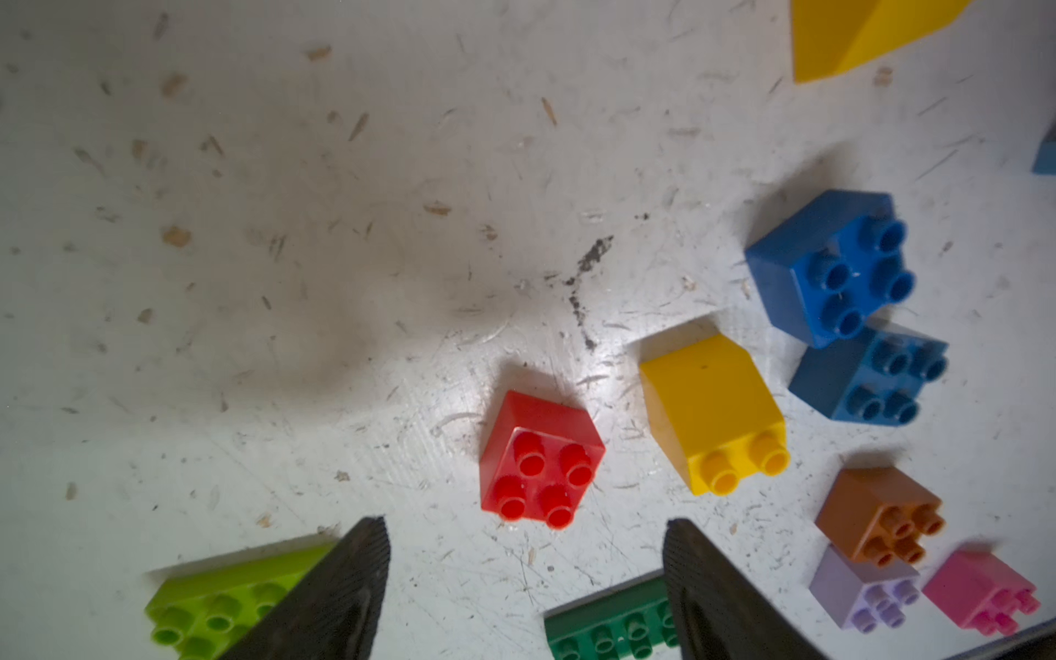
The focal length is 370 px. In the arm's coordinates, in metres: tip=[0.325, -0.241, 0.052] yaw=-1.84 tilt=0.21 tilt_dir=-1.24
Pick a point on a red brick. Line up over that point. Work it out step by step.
Red brick: pixel (540, 456)
Going straight down, the gripper lands at: (515, 485)
Offset right in the image ≈ 0.006 m
Offset up in the image ≈ 0.011 m
Image right, in the arm's axes = (cos(yaw), sin(yaw)) = (cos(-1.84), sin(-1.84)) = (-0.266, -0.964)
Image up, in the arm's axes = (-sin(yaw), cos(yaw)) = (0.964, -0.266)
Move = offset right * image right + offset up * image up = 0.006 * (-0.266, -0.964) + 0.011 * (0.964, -0.266) = (0.009, -0.009) m
New position = tip + move = (0.325, -0.241) + (0.009, -0.009) = (0.334, -0.250) m
Length of the move = sqrt(0.009^2 + (-0.009)^2) = 0.013 m
Already lined up (within 0.02 m)? 0.013 < 0.02, so yes
